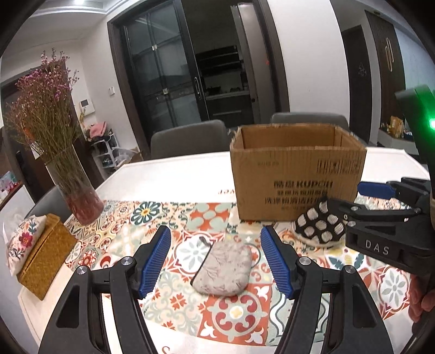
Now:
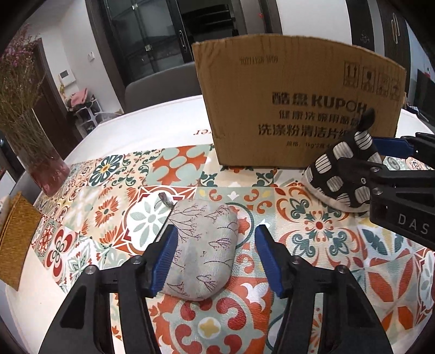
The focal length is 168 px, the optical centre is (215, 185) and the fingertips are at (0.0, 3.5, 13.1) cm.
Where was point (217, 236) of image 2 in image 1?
[242, 260]
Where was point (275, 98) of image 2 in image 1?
[275, 184]
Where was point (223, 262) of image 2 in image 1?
[245, 273]
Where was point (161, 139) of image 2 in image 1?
[192, 194]
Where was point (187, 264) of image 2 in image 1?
[225, 275]
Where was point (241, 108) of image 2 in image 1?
[255, 189]
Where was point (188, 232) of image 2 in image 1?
[223, 260]
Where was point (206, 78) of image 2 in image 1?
[237, 171]
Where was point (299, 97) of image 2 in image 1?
[289, 183]
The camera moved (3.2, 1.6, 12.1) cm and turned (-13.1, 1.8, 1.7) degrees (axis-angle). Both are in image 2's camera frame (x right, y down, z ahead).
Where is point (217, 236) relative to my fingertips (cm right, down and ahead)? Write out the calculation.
Match in image 1: (242, 260)
Lens distortion: too large to triangulate
Depth ~ 12.6 cm
Right of the camera ~ 0.1 cm
Down from the camera ~ 4.0 cm
Offset = (right, down, depth) - fingertips = (0.1, 4.0, 12.6) - (0.0, 3.5, 13.1) = (0.1, 0.5, -0.5) cm
Between the fingers? yes
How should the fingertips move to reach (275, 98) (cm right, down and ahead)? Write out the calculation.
Match in image 1: (275, 184)
Lens distortion: too large to triangulate
Depth ~ 13.0 cm
Right of the camera ~ 5.4 cm
Down from the camera ~ -7.8 cm
Offset = (right, down, depth) - fingertips = (5.4, -7.8, 13.0) - (0.0, 3.5, 13.1) = (5.4, -11.3, -0.1) cm
Between the fingers? no
